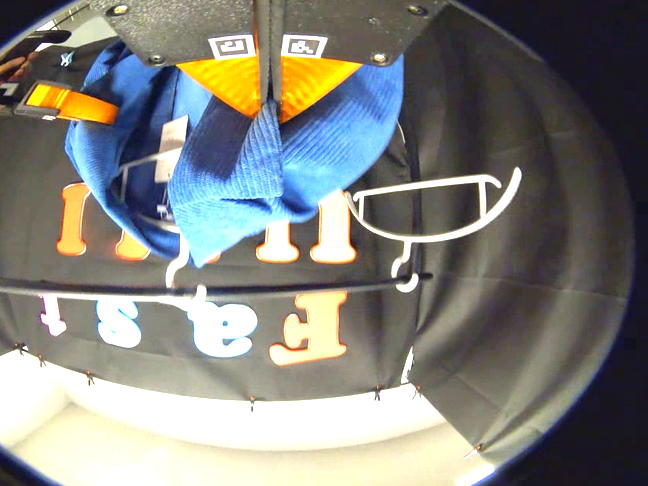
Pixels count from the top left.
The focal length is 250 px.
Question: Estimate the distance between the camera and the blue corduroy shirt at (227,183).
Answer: approx. 0.121 m

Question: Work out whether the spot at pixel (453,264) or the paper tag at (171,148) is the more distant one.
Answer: the spot at pixel (453,264)

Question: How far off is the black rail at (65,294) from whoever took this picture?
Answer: approx. 0.144 m

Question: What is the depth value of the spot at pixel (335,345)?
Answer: approx. 0.795 m

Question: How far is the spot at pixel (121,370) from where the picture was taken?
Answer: approx. 0.596 m

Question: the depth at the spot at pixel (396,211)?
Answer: approx. 0.837 m

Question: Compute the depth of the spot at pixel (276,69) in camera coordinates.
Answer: approx. 0.076 m

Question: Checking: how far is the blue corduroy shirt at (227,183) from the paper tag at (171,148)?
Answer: approx. 0.179 m

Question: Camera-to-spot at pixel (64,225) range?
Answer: approx. 0.505 m

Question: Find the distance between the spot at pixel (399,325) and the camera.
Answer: approx. 0.855 m

